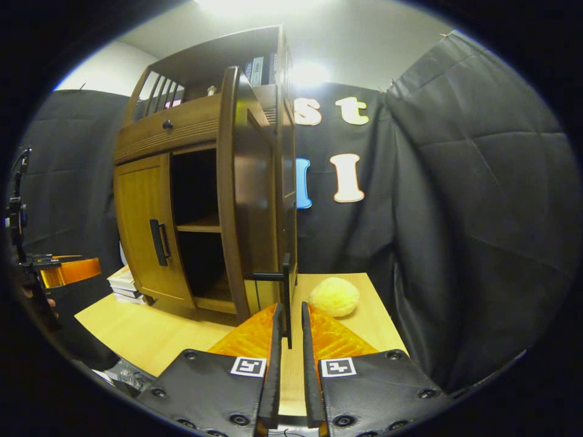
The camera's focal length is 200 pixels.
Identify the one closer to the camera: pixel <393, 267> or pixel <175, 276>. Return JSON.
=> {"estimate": "pixel <175, 276>"}
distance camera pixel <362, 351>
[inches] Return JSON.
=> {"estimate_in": 2.7}
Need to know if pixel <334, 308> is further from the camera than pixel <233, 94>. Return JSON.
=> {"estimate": true}
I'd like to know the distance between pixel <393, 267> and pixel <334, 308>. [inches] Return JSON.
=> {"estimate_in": 22.2}
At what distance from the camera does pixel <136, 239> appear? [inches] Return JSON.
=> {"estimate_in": 14.2}
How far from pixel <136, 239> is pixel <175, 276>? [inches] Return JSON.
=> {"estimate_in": 5.7}
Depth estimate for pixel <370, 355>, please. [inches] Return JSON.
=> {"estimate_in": 2.4}
